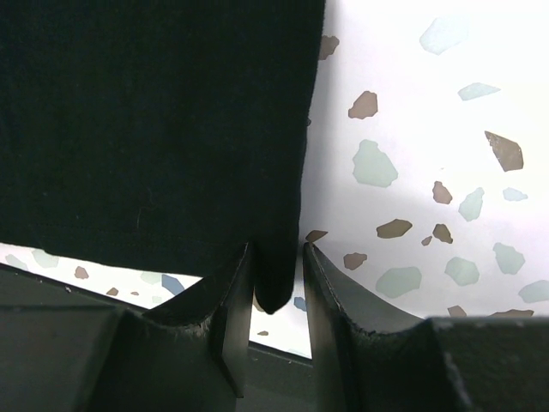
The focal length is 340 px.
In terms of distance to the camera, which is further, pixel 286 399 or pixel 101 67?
pixel 286 399

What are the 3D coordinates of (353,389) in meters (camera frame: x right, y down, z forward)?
(0.013, 0.033, 0.061)

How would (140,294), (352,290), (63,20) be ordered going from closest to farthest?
(352,290), (63,20), (140,294)

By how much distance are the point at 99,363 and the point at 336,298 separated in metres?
0.063

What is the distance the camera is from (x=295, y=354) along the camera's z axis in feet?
0.608

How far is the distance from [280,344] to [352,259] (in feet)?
0.232

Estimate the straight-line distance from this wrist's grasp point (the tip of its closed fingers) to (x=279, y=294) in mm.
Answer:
23

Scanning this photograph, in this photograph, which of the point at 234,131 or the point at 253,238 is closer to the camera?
the point at 234,131

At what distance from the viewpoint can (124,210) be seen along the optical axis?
0.513 ft

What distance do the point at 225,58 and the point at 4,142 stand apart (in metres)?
0.116

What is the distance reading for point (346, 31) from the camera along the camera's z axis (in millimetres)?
107

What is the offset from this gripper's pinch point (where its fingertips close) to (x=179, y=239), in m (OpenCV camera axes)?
(-0.046, -0.005, 0.008)

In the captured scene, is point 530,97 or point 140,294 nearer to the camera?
point 530,97

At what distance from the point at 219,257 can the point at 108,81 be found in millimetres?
86

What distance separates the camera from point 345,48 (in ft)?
0.357

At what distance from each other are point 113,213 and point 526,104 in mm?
169

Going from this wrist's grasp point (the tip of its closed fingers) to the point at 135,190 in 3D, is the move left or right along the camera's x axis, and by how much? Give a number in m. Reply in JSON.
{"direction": "left", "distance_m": 0.064}

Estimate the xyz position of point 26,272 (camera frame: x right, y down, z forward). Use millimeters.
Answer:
(-155, 37, 202)

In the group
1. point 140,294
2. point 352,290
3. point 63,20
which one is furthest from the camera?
point 140,294

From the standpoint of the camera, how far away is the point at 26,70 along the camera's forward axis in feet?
0.441

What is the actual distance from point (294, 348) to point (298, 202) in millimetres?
91

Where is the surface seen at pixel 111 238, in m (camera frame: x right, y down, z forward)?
(-0.084, 0.013, 0.167)

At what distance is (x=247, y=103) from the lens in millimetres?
120

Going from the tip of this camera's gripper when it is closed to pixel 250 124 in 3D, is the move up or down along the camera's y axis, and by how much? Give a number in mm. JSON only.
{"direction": "up", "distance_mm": 50}

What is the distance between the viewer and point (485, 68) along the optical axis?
0.339 ft

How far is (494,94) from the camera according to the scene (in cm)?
10.6

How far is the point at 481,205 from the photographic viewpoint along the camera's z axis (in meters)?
0.124
